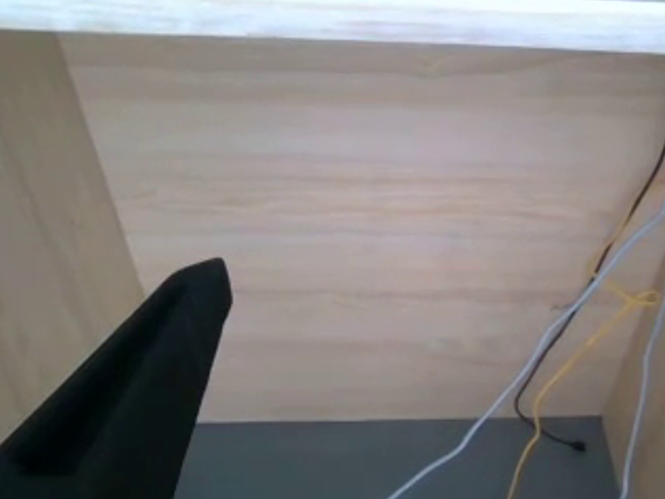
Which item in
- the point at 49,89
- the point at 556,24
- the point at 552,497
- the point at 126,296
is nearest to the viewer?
the point at 556,24

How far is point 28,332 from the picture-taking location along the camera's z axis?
27.13 inches

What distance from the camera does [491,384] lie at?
1.11m

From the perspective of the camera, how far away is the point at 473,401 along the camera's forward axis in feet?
3.75

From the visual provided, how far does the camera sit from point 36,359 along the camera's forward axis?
0.70m

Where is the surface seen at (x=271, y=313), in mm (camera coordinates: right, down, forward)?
(-84, 96, 1022)

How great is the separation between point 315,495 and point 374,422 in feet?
0.51

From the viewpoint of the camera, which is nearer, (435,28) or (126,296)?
(435,28)

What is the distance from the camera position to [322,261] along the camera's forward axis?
95.2 cm

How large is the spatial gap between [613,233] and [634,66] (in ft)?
0.77

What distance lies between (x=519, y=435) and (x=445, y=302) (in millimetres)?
308

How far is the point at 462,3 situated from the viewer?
0.823ft

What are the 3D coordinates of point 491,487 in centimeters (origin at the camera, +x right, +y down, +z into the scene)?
(25.5, 38.6, 106.4)

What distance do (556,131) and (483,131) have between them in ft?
0.28

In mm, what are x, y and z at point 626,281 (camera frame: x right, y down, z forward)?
(415, 46, 931)

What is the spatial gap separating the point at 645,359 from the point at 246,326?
0.59 m

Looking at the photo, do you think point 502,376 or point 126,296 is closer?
point 126,296

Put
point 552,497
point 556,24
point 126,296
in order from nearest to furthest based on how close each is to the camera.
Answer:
point 556,24
point 126,296
point 552,497

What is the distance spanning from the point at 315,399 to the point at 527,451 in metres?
0.36

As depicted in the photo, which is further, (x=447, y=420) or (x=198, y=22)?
(x=447, y=420)

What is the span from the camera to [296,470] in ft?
3.67

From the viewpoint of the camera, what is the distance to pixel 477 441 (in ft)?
3.68

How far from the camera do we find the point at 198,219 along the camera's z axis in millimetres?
912
